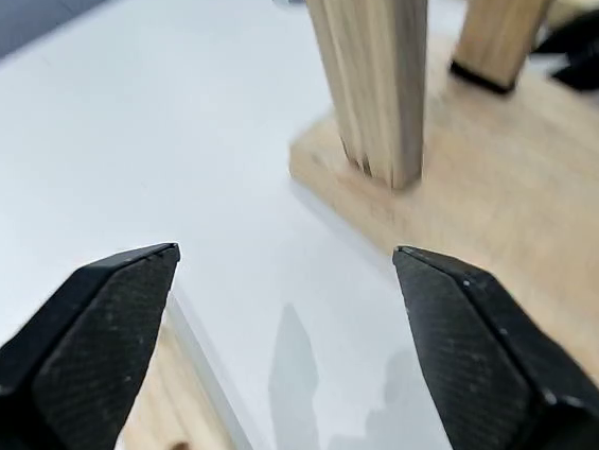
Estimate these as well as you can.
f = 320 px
Question: What is the depth value of the point at [567, 236]? Use metres. Round it.
Answer: 0.14 m

Question: What is the depth value of the point at [448, 192]? Use metres. Round it.
Answer: 0.15 m

Question: What is the depth value of the point at [440, 243]? Use metres. Round it.
Answer: 0.14 m

Question: What is the depth value of the point at [406, 115]? Use metres. Round it.
Answer: 0.12 m

Question: What is the depth value of the point at [490, 83]? Use metres. Round it.
Answer: 0.18 m

Question: What is the depth value of the point at [348, 86]? Use metres. Round it.
Answer: 0.13 m

Question: distance the point at [406, 115] and the point at [490, 83]
Use metres. Round it.
Answer: 0.09 m

Question: What's the range from the camera to the point at [85, 296]? Use metres. Round it.
Answer: 0.06 m

